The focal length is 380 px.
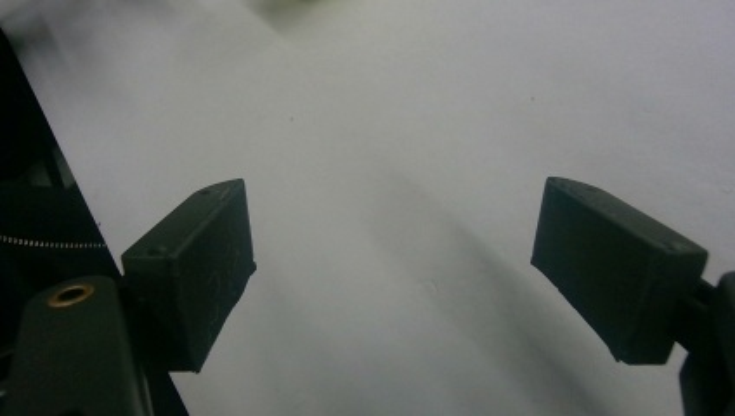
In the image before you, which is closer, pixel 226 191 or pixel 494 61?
pixel 226 191

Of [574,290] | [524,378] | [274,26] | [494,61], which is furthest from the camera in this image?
[274,26]

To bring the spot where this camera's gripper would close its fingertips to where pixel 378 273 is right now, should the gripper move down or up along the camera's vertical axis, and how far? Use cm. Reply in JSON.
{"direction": "down", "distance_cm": 1.9}

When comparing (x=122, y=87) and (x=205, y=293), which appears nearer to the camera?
(x=205, y=293)

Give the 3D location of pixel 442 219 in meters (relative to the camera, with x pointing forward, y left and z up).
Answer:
(0.148, -0.030, -0.005)

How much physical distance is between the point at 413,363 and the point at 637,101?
130 millimetres

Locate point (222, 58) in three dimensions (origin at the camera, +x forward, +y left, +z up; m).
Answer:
(0.226, 0.087, 0.090)

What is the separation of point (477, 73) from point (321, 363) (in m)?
0.139

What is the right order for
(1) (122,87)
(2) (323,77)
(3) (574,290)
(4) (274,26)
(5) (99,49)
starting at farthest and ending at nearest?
(5) (99,49) → (1) (122,87) → (4) (274,26) → (2) (323,77) → (3) (574,290)

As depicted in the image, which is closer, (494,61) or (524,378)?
(524,378)

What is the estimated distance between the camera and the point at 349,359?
5.40 inches

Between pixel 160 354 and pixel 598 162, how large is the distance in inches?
5.89

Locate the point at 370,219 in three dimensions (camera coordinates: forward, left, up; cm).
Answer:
(15.7, -0.1, -0.5)

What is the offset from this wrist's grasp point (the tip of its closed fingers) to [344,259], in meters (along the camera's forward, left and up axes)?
(0.041, 0.018, -0.014)

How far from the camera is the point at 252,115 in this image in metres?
0.200

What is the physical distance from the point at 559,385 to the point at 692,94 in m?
0.117

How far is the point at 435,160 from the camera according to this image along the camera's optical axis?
15.9 centimetres

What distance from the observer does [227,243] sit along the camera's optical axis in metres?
0.092

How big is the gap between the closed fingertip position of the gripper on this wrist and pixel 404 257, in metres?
0.037

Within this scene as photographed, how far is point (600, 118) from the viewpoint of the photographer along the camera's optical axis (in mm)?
145

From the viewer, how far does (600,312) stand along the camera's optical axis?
0.226 ft

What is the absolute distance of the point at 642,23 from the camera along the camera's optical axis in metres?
0.156

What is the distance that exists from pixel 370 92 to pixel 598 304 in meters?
0.142

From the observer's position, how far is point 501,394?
0.391ft

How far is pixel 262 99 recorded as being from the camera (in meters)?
0.202

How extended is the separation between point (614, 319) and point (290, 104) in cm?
17.0

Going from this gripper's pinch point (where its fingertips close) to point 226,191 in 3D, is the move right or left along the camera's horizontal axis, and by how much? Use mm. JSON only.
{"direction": "left", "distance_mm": 46}
